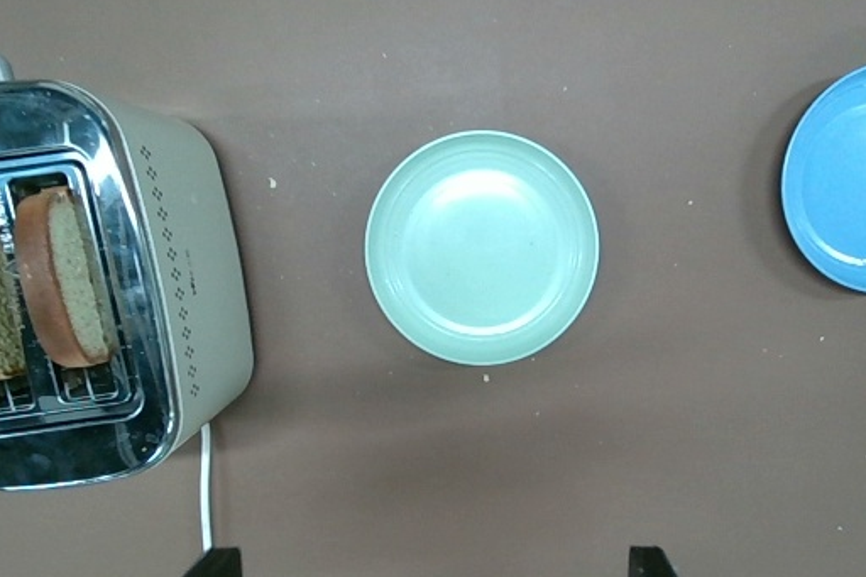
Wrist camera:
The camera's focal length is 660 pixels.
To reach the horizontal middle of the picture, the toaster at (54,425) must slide right.
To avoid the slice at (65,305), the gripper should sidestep right.
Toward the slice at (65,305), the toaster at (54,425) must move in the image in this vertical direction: up.
